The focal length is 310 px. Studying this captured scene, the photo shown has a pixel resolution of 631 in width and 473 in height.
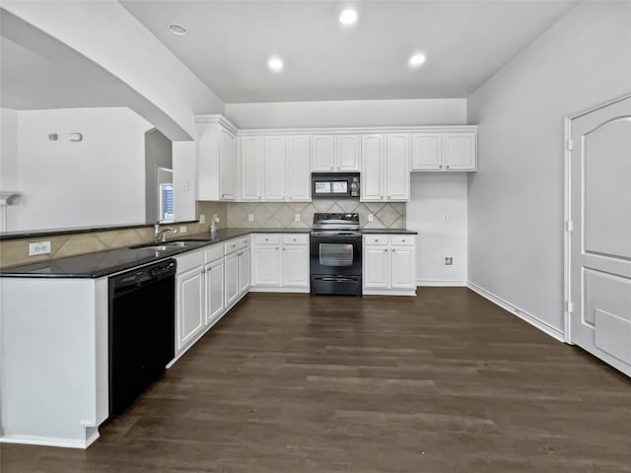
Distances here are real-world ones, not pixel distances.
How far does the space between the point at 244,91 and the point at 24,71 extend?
271cm

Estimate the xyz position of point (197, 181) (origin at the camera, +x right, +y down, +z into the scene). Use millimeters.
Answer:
(-1597, -742, 4246)

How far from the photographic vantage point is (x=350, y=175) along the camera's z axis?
4812 mm

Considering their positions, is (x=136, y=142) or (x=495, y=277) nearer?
(x=495, y=277)

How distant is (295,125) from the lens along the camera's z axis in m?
5.17

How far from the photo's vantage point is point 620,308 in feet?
7.56

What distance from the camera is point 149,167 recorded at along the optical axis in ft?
16.9

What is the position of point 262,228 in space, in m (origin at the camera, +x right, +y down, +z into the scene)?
(-0.88, -0.14, 5.25)

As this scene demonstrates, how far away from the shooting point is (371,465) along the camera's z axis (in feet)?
4.83

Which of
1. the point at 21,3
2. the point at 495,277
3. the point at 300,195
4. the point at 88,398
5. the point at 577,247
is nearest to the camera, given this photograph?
the point at 88,398

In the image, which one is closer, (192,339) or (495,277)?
(192,339)

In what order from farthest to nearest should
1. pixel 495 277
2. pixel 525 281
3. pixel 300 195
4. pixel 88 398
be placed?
1. pixel 300 195
2. pixel 495 277
3. pixel 525 281
4. pixel 88 398

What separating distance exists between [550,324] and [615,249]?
1.05 meters

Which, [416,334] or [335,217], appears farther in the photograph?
[335,217]

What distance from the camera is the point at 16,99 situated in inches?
191

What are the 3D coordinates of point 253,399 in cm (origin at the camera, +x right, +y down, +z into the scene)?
(-39, 105, 201)

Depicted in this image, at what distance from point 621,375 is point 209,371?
3024mm

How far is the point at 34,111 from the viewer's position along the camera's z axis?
5.35 m

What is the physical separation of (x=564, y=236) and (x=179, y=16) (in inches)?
158

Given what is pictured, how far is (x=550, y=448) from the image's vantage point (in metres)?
1.58

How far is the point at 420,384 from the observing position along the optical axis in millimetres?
2174

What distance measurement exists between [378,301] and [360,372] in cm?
201

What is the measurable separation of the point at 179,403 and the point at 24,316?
976 mm
